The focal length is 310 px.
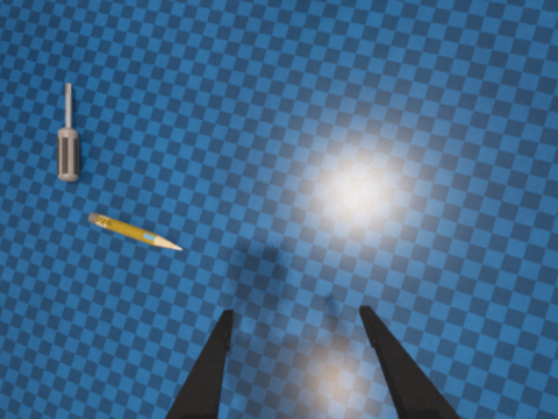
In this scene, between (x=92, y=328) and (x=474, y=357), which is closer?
(x=474, y=357)

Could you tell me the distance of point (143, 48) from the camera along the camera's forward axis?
279 millimetres

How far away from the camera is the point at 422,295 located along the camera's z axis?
23.9 centimetres

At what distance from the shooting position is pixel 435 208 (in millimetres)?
242

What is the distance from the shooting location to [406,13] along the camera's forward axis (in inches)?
9.96

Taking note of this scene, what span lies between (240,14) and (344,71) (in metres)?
0.11

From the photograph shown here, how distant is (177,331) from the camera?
259mm

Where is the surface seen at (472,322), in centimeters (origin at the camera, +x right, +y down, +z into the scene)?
(14.3, 8.4, 23.4)

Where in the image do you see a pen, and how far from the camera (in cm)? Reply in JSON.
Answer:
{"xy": [130, 231], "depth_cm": 25.9}

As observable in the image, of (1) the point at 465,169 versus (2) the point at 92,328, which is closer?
(1) the point at 465,169

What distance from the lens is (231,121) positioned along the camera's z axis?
0.868 feet

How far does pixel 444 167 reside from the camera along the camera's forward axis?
24.3 cm

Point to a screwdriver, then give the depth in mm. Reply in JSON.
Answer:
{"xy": [68, 144], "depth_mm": 265}

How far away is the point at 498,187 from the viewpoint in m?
0.24

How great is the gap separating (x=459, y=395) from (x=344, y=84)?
25.3 cm

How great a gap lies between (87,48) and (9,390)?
329 mm

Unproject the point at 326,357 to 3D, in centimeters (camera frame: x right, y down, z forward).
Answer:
(3.7, 11.7, 24.4)

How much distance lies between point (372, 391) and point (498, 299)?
11.6cm
